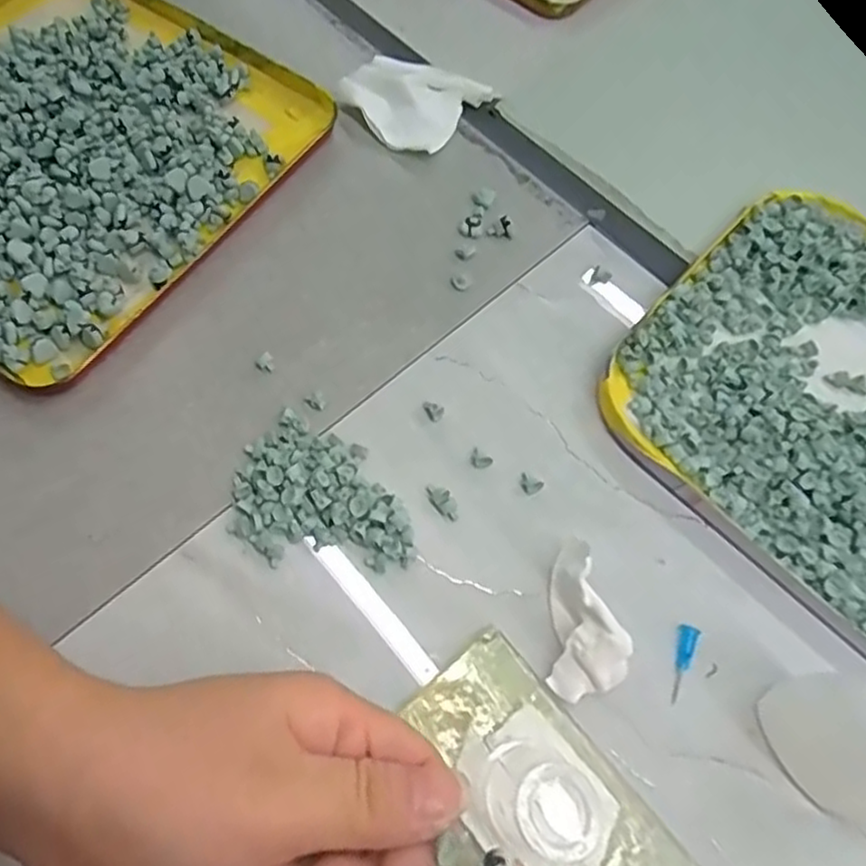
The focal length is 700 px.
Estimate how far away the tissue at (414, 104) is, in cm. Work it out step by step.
Edges: (336, 91), (494, 99)
Actual size: about 9.7 cm
Size in the image = sqrt((494 - 336)^2 + (99 - 91)^2) = 158 px
Depth = focal length * actual size / size in the image = 700 * 9.7 / 158 = 43.0 cm
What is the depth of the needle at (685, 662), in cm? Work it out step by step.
Edges: (683, 624), (675, 703)
Actual size: about 3.2 cm
Size in the image = sqrt((683 - 675)^2 + (703 - 624)^2) = 79 px
Depth = focal length * actual size / size in the image = 700 * 3.2 / 79 = 28.4 cm
